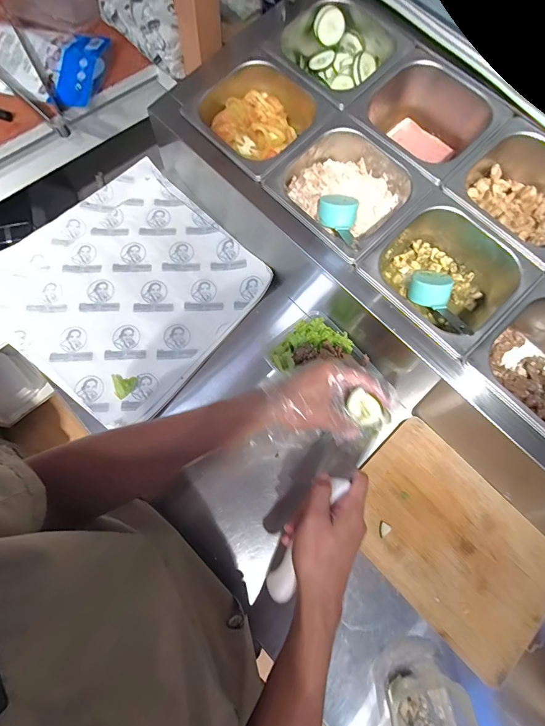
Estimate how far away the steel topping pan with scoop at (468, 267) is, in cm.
47.0
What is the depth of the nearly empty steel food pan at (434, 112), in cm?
51.8
